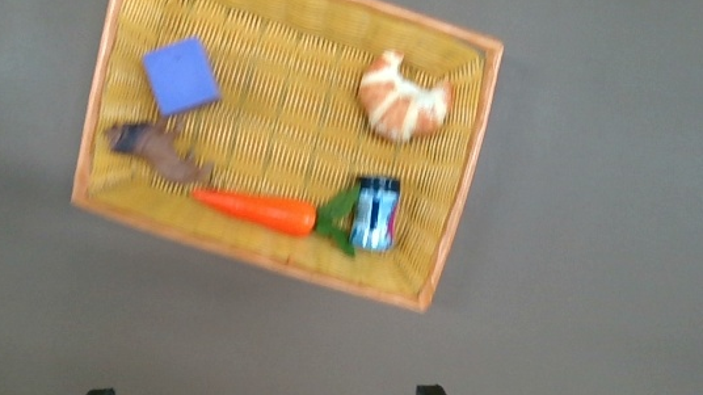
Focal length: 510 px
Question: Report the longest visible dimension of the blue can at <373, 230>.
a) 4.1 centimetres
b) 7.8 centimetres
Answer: b

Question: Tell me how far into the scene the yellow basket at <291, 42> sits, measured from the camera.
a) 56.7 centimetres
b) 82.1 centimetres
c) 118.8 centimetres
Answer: a

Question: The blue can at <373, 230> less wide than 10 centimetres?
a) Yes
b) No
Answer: a

